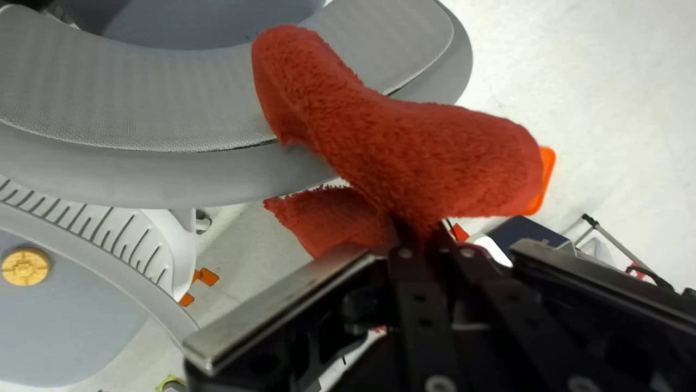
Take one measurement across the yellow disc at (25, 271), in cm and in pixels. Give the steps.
Physical size ≈ 7.4 cm
Opposite edges: (25, 248), (25, 286)
Apparent size = 286 - 248 = 38 px
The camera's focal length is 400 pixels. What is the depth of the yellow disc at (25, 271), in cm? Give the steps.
Distance from the camera = focal length · physical size / apparent size = 400 · 7.4 / 38 = 77.9 cm
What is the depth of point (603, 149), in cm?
167.3
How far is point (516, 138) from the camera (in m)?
0.162
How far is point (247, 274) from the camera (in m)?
1.382
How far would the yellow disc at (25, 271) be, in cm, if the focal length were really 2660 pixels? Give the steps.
Distance from the camera = focal length · physical size / apparent size = 2660 · 7.4 / 38 = 518.0 cm
